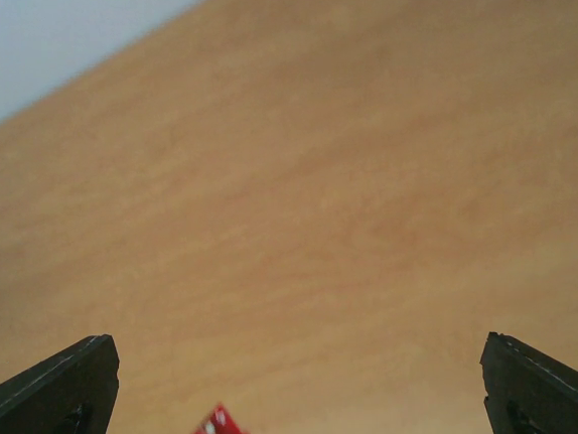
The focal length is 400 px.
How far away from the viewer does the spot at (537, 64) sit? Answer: About 33.5 cm
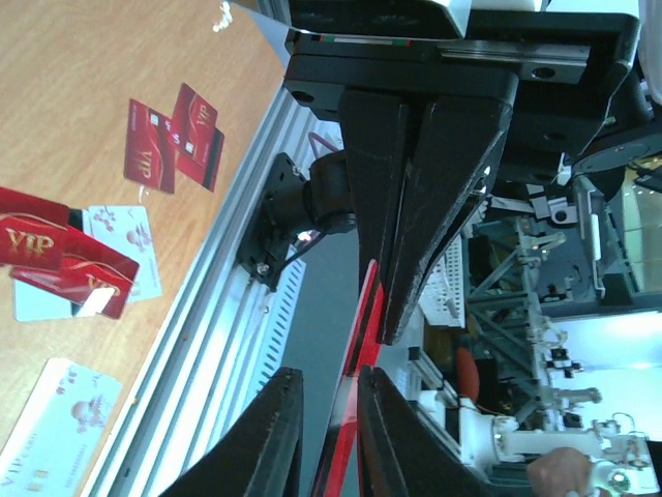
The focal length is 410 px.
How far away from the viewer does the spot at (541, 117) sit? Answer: About 12.5 cm
